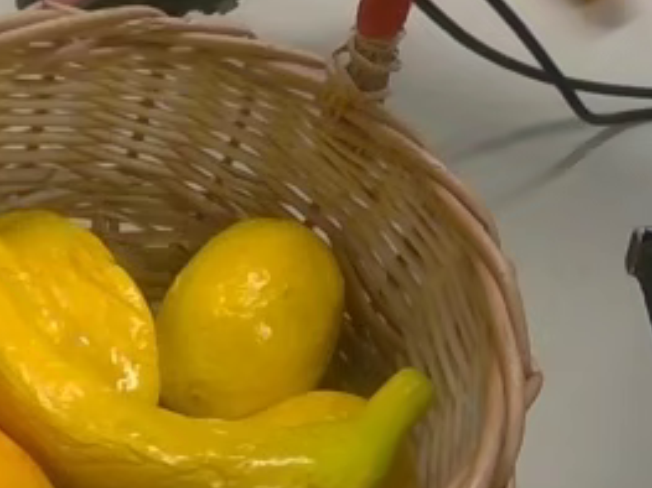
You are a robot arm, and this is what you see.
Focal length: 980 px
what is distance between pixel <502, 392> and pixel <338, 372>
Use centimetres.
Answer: 9.2 centimetres
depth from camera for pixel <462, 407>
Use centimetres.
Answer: 24.9 centimetres
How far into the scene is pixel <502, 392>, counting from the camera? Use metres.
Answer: 0.230 metres
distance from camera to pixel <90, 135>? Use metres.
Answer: 0.306 metres
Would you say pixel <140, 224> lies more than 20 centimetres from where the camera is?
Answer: yes
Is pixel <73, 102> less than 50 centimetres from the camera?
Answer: yes
